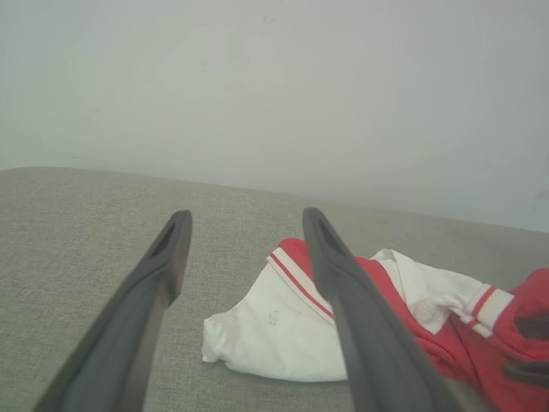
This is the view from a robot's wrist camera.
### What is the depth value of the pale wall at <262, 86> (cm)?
That's 53.4 centimeters.

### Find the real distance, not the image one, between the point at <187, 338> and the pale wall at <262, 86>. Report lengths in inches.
My estimate is 18.4 inches.

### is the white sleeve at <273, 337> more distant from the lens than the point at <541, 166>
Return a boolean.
false

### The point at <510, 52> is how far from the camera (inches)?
The depth is 21.3 inches.

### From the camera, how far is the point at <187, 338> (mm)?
Roughly 206 millimeters.

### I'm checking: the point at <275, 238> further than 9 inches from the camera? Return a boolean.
true

